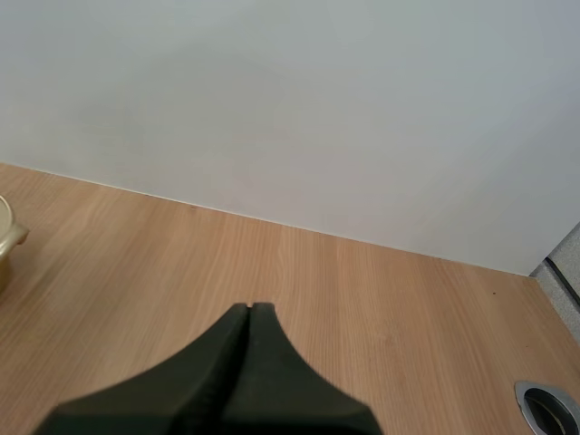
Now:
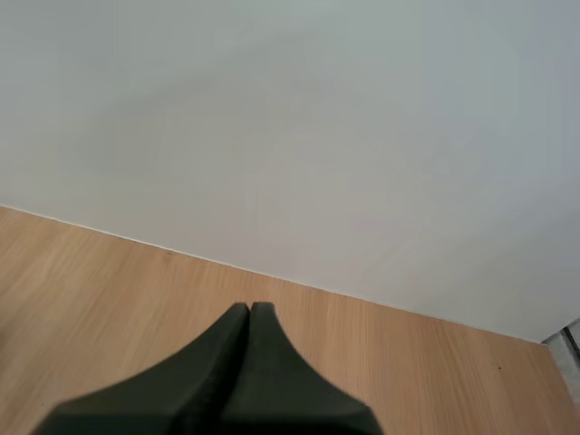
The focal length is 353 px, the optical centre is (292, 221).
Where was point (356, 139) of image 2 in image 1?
[354, 78]
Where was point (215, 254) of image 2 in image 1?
[233, 206]
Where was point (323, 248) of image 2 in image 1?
[330, 191]
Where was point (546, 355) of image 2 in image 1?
[536, 287]
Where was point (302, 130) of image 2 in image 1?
[309, 74]
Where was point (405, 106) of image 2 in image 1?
[391, 45]
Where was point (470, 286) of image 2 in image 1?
[461, 220]
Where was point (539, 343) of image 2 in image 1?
[528, 276]
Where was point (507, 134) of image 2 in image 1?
[475, 65]
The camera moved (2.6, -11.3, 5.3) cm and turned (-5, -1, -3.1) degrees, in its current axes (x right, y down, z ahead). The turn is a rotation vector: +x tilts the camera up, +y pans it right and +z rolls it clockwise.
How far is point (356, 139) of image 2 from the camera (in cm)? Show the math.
In image 1: (354, 78)
Lens distortion: small
With the camera's turn undone = (354, 78) rotated by (5, 1, 3.1) degrees = (372, 44)
Disparity in y = 44 − 139 = -95 px
Pixels from centre = 44 − 221 = -177 px
Depth = (focal length × move down − pixels from centre × move ahead) / disparity = (353 × (-11.3) − (-177) × 5.3) / (-95) = (-3988.9 − (-938.1)) / (-95) = -3050.8 / (-95) = 32.1 cm
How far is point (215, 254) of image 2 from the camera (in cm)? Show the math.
In image 1: (233, 206)
Lens distortion: small
With the camera's turn undone = (233, 206) rotated by (5, 1, 3.1) degrees = (241, 172)
Disparity in y = 172 − 254 = -82 px
Pixels from centre = 172 − 221 = -49 px
Depth = (focal length × move down − pixels from centre × move ahead) / disparity = (353 × (-11.3) − (-49) × 5.3) / (-82) = (-3988.9 − (-259.7)) / (-82) = -3729.2 / (-82) = 45.5 cm
